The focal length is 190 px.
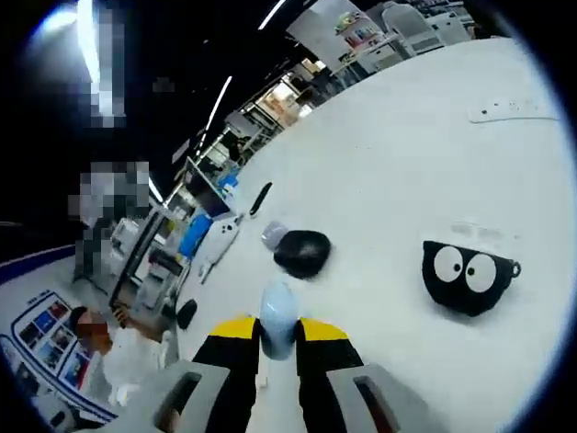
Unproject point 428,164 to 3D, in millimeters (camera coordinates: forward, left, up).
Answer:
(179, -165, 64)

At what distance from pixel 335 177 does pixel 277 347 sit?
282 millimetres

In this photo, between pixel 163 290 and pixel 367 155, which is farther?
pixel 163 290

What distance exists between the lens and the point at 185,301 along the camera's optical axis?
577 mm

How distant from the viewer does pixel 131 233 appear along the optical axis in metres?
1.536

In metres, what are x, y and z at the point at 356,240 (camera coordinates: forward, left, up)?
(0.203, -0.075, -0.026)

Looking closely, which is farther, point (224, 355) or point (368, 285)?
point (368, 285)

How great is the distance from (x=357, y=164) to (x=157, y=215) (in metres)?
2.334

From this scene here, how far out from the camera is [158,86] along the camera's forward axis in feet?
6.650

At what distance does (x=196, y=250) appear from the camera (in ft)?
2.887

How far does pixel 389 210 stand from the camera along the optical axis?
0.630ft

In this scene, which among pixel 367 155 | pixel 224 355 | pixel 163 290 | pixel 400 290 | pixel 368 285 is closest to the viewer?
pixel 224 355

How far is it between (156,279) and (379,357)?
7.828ft

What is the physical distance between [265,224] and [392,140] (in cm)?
30.7

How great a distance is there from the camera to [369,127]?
1.135 ft

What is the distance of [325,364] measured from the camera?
0.058 metres

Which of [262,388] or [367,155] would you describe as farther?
[367,155]

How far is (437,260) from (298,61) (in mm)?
6230

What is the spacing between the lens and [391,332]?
0.370 ft

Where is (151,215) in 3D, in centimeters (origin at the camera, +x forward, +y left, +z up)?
(166.6, 143.3, 2.9)

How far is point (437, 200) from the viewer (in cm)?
14.7

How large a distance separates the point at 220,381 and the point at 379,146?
335 mm

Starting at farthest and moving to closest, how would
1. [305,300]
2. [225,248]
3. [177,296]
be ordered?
[177,296]
[225,248]
[305,300]
